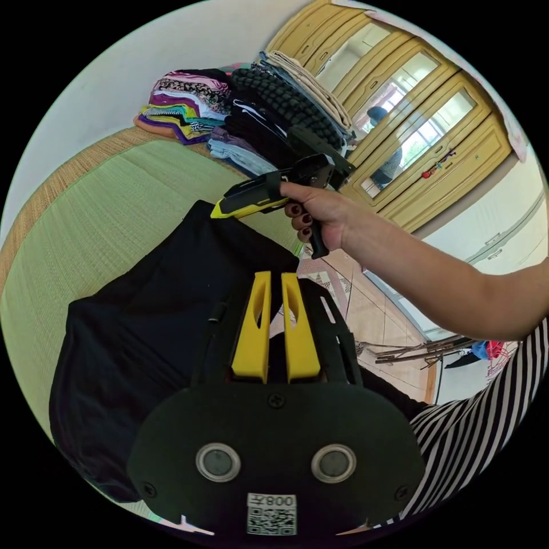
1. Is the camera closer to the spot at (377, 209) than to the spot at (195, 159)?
Nope
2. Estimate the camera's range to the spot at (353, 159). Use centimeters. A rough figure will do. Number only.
116
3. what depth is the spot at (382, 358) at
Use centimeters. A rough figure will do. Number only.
143
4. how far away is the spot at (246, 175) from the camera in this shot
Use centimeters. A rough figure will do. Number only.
61
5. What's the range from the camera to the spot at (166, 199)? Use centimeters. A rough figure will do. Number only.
40
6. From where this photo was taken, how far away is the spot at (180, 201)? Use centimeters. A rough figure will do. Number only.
43
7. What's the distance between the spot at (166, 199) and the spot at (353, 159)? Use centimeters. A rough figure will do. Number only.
158
